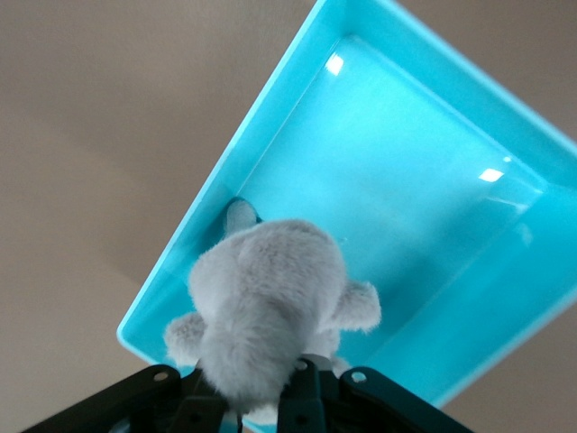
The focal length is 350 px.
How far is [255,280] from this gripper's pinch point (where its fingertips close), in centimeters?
5.6

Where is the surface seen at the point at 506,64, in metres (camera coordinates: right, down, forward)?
(0.174, -0.126, 0.280)

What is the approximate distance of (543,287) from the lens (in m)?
0.248

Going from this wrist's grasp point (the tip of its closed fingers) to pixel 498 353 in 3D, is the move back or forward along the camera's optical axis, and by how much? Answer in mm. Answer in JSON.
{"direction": "forward", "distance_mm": 84}

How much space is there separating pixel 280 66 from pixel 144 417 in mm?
189

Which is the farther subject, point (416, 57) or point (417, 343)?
point (417, 343)

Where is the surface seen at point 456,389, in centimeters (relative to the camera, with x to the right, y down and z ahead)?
(12.5, 12.7, 26.2)

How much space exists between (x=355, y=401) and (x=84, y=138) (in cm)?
36.5

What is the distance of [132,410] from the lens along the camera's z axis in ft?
0.327

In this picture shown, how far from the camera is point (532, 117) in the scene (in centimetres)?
20.0

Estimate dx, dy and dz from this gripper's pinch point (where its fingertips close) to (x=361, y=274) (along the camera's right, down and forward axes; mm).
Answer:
(82, -7, 192)

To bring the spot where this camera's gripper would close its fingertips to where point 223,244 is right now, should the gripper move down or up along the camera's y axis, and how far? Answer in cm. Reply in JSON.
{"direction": "up", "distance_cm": 5.2}

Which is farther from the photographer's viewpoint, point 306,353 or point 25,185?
point 25,185

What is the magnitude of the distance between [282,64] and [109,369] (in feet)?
1.444

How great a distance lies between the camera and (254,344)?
109mm

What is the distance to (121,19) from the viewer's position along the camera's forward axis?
311 mm

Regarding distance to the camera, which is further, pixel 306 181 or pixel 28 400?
pixel 28 400

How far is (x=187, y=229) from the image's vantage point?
27.1cm

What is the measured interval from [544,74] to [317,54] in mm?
184

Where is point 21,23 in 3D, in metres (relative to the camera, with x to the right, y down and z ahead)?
(-0.252, -0.183, 0.325)

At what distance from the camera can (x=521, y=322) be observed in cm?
24.6

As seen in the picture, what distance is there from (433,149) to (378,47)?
99 mm

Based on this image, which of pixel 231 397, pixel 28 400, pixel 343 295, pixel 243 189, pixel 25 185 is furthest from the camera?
pixel 28 400

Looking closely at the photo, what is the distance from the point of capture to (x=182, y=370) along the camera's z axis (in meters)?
0.288

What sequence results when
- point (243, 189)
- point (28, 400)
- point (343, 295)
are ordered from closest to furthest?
point (343, 295)
point (243, 189)
point (28, 400)

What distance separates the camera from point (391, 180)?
0.323 m

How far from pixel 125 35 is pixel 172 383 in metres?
0.320
